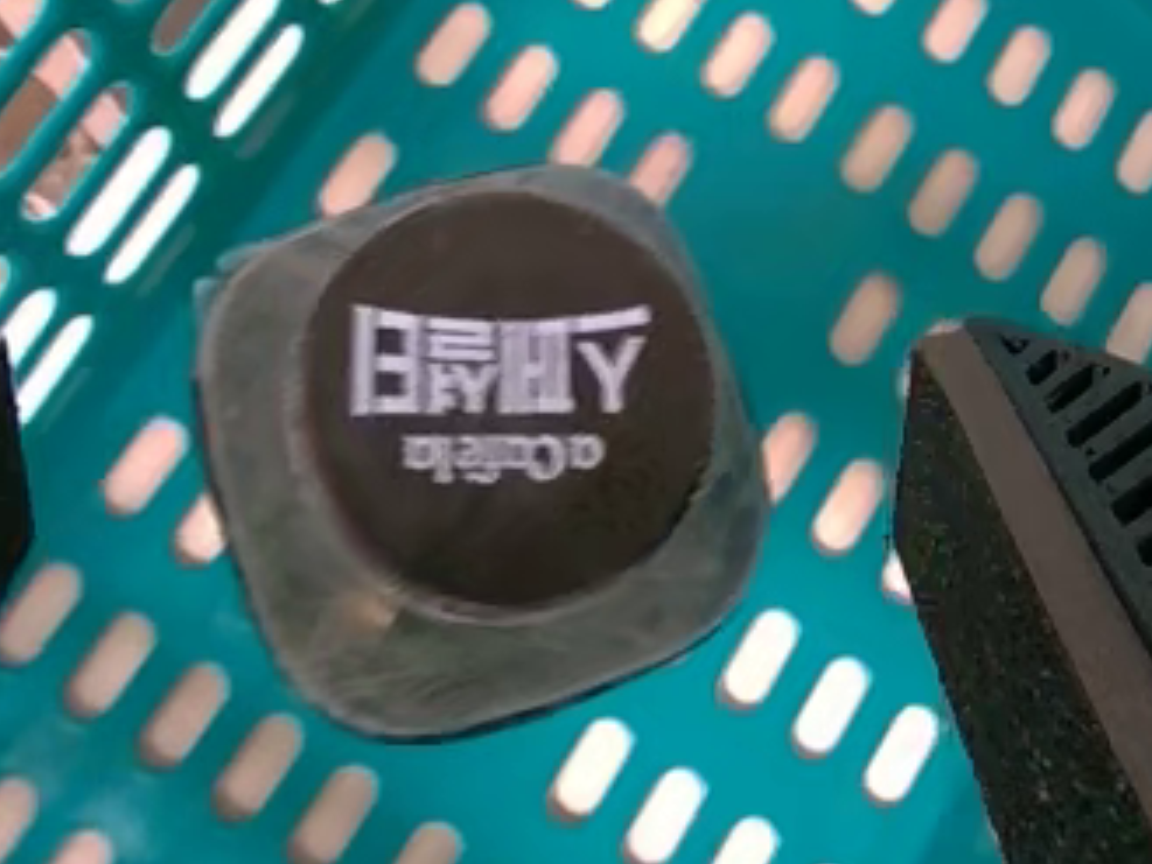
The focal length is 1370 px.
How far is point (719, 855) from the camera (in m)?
0.277
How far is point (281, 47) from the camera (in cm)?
26.5
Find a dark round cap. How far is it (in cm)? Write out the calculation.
Pixel: (509, 393)
Edges: (417, 212), (602, 581)
Apparent size = √((602 − 417)² + (581 − 212)²) = 413 px
Real size ≈ 3.7 cm
Distance = focal length × real size ÷ apparent size = 1370 × 3.7 ÷ 413 = 12.3 cm
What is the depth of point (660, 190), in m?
0.306
